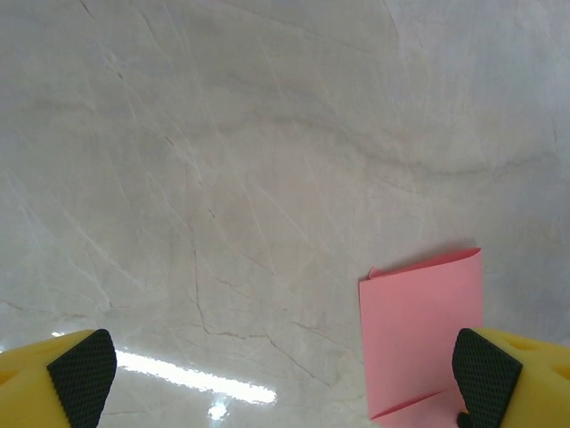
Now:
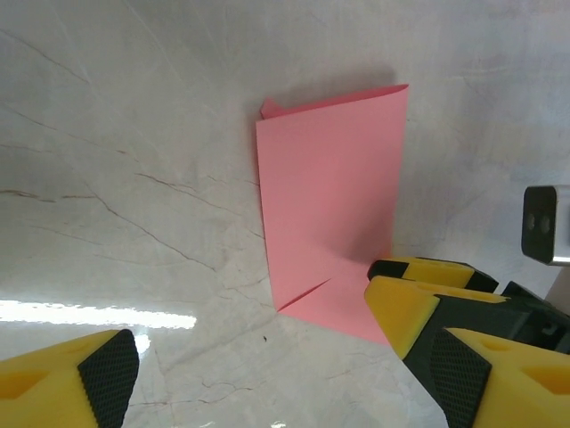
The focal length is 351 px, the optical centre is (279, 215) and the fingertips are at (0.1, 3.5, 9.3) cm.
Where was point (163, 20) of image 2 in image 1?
[316, 235]
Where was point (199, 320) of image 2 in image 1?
[314, 422]
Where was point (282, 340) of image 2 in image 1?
out of view
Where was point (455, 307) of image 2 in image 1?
out of view
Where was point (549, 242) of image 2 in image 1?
out of view
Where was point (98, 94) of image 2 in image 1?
[277, 278]
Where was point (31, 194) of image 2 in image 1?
[235, 335]
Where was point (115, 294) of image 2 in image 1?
[266, 398]
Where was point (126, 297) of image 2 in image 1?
[271, 400]
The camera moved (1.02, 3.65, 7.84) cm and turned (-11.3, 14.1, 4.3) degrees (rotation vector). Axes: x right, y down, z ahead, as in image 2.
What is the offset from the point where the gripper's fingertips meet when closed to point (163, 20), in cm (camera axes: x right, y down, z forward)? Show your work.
In image 1: (316, 235)
Lens distortion: small
With the camera's turn undone = (316, 235) rotated by (11.3, -14.1, -4.3) degrees = (228, 165)
Disparity in y = 165 - 20 = 145 px
Pixels from centre = 165 - 215 = -50 px
Depth = (focal length * move down - pixels from centre * move ahead) / disparity = (351 * 3.65 - (-50) * 7.84) / 145 = (1281.15 - (-392)) / 145 = 1673.15 / 145 = 11.5 cm
Right of the camera = (x - centre x) * depth / focal length = (163 - 279) * 11.5 / 351 = -3.8 cm
Down from the camera = (y - centre y) * depth / focal length = (20 - 215) * 11.5 / 351 = -6.4 cm
From the fingertips = (right, down, depth) - fingertips = (-3.8, -6.4, 11.5) - (0.1, 3.5, 9.3) = (-3.9, -9.9, 2.2) cm
Would the fingertips close on that exact spot? no
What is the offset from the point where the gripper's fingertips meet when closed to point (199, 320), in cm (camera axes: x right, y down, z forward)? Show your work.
In image 1: (314, 422)
Lens distortion: small
With the camera's turn undone = (314, 422) rotated by (11.3, -14.1, -4.3) degrees = (239, 338)
Disparity in x = 239 - 199 = 40 px
Pixels from centre = 239 - 279 = -40 px
Depth = (focal length * move right - pixels from centre * move ahead) / disparity = (351 * 1.02 - (-40) * 7.84) / 40 = (358.02 - (-313.6)) / 40 = 671.62 / 40 = 16.8 cm
Right of the camera = (x - centre x) * depth / focal length = (199 - 279) * 16.8 / 351 = -3.8 cm
Down from the camera = (y - centre y) * depth / focal length = (320 - 215) * 16.8 / 351 = 5.0 cm
From the fingertips = (right, down, depth) - fingertips = (-3.8, 5.0, 16.8) - (0.1, 3.5, 9.3) = (-3.9, 1.5, 7.5) cm
Would the fingertips close on that exact spot? no
